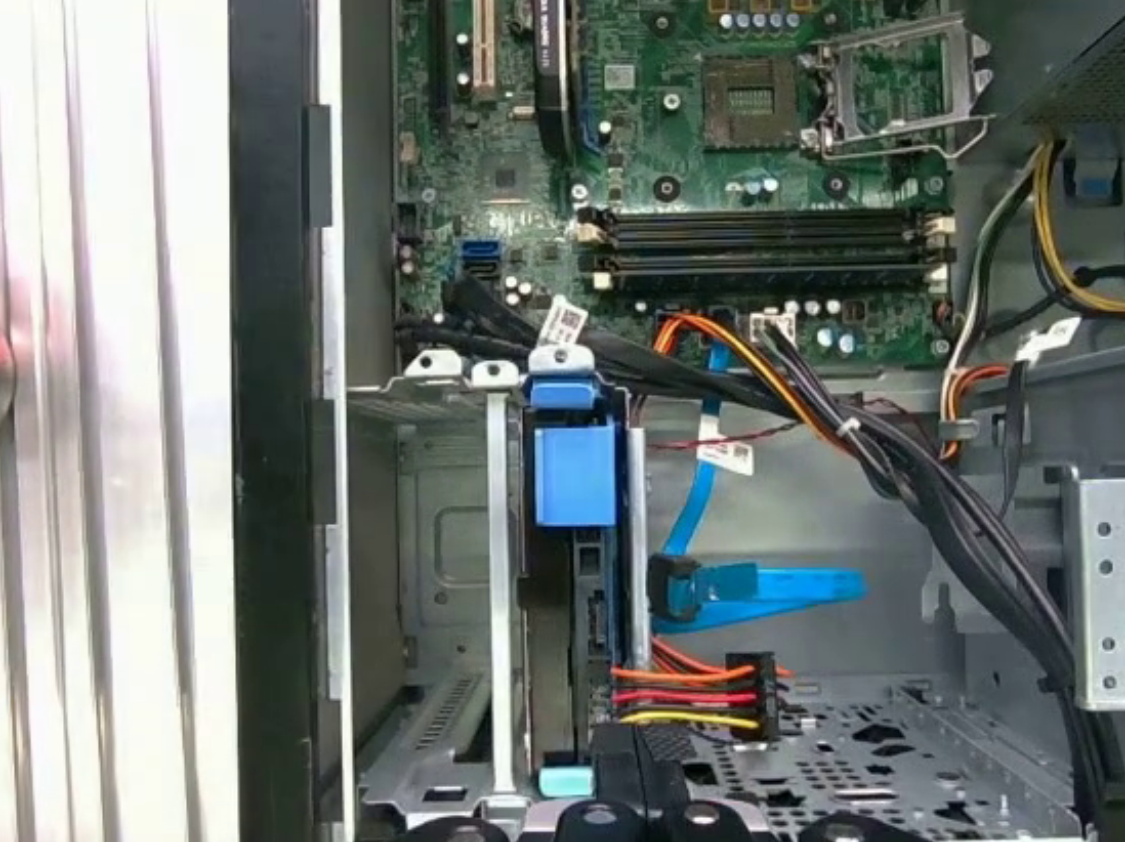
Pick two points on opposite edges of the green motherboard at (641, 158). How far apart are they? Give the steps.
Physical size ≈ 24.0 cm
Edge pixels: (398, 158), (941, 158)
Size in the image = 941 − 398 = 543 px
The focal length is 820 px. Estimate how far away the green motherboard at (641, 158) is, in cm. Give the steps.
Distance from the camera = focal length × physical size / size in the image = 820 × 24.0 / 543 = 36.2 cm
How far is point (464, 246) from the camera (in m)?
0.36
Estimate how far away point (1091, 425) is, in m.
0.26
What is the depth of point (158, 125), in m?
0.39
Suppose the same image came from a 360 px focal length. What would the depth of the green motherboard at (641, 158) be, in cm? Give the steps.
Distance from the camera = focal length × physical size / size in the image = 360 × 24.0 / 543 = 15.9 cm
